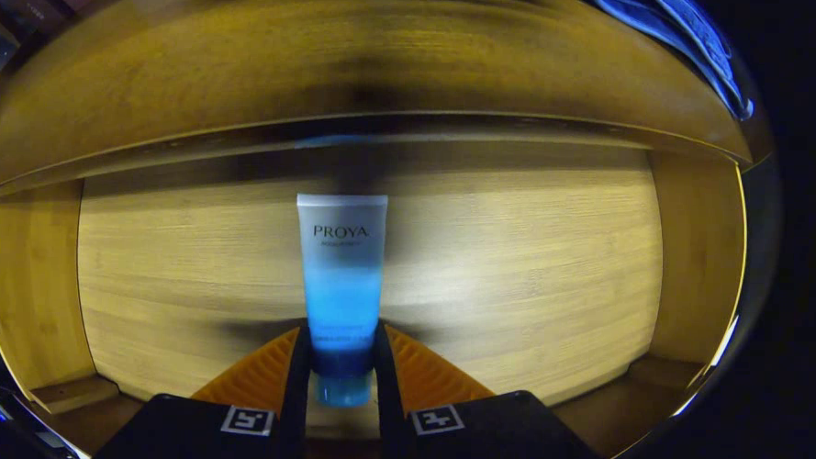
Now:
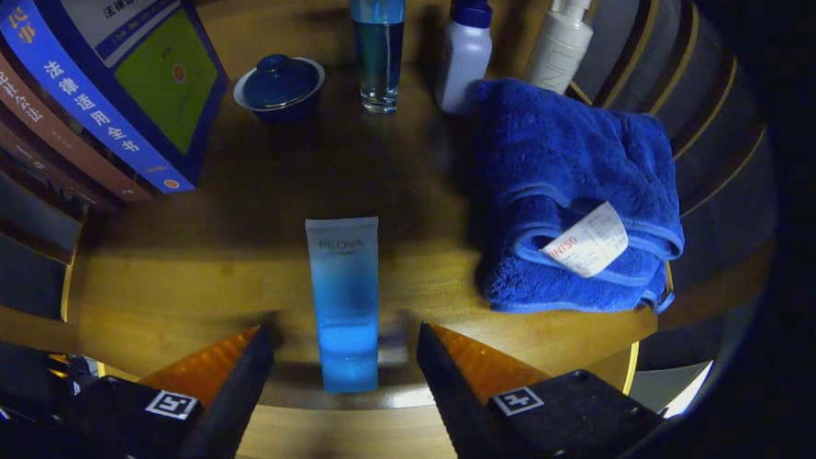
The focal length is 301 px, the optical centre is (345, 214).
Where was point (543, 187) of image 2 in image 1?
moved
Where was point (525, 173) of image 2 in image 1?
moved
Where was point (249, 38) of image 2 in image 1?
out of view
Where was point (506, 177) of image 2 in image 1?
moved
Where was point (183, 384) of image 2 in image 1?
on the gripper
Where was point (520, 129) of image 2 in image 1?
moved
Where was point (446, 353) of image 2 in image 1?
on the gripper
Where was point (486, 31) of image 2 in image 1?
out of view
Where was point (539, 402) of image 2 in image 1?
on the gripper
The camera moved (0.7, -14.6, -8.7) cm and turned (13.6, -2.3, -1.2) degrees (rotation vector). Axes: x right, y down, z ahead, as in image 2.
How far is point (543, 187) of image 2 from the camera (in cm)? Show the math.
In image 1: it moved, so can't triangulate
Depth: about 12.2 cm
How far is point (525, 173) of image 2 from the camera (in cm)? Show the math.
In image 1: it moved, so can't triangulate
Depth: about 12.6 cm
